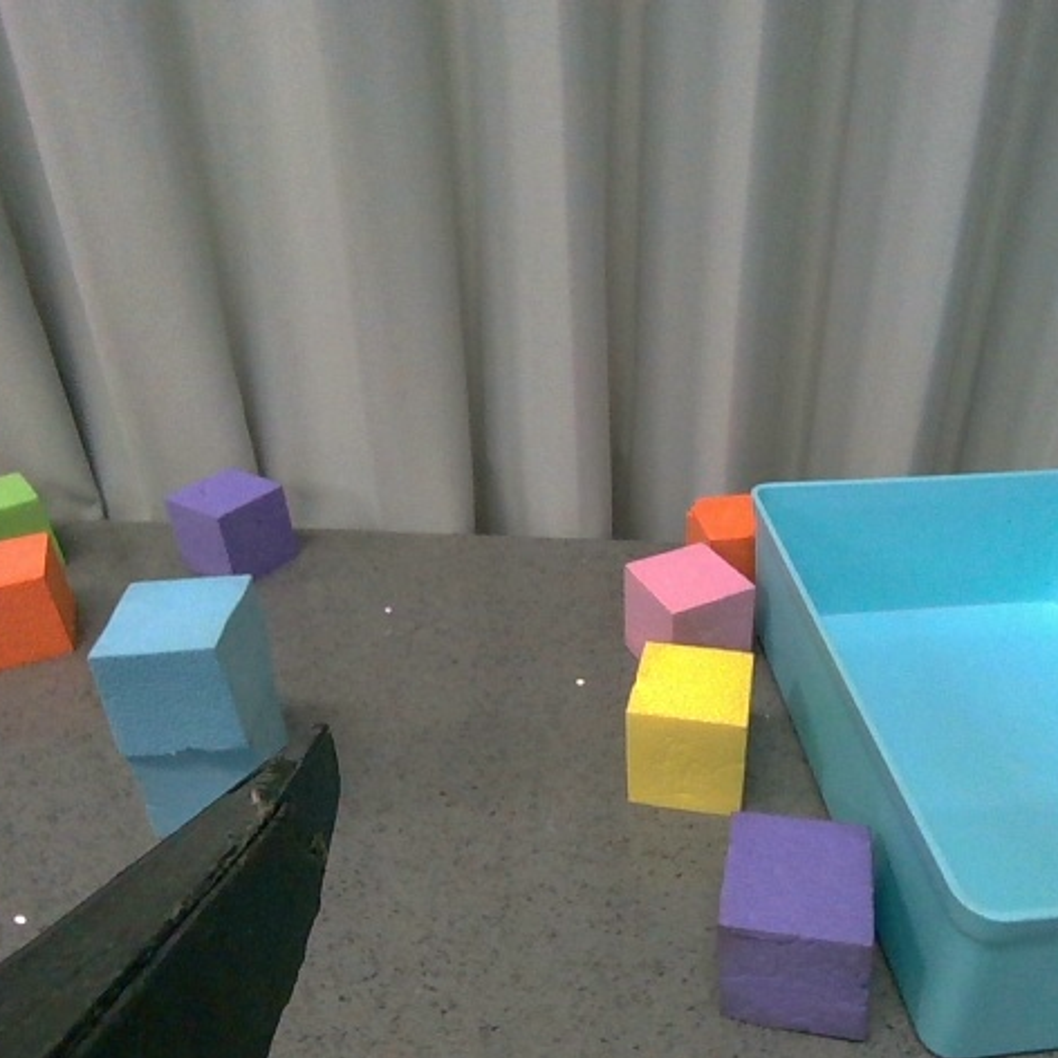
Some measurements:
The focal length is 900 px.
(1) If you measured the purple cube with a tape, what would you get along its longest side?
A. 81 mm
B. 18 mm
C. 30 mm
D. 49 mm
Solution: A
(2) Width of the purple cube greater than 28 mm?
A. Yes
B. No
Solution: A
